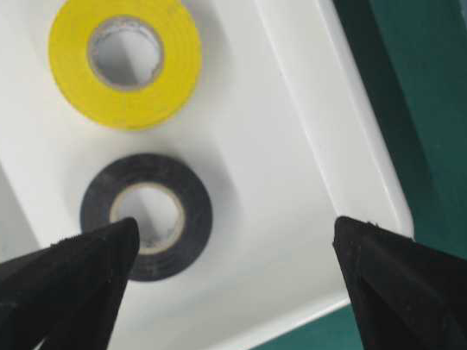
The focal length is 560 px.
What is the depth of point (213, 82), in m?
0.303
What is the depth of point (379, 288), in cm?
12.1
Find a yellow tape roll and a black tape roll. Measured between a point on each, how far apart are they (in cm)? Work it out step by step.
Yellow tape roll: at (124, 108), depth ≈ 27.9 cm
Black tape roll: at (143, 168), depth ≈ 28.3 cm
Offset in the image plane ≈ 3.1 cm
Depth offset = 28.3 - 27.9 = 0.4 cm
Straight-line distance = √(offset in the image plane² + depth offset²) = √(3.1² + 0.4²) = 3.1 cm
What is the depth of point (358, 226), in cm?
13.9
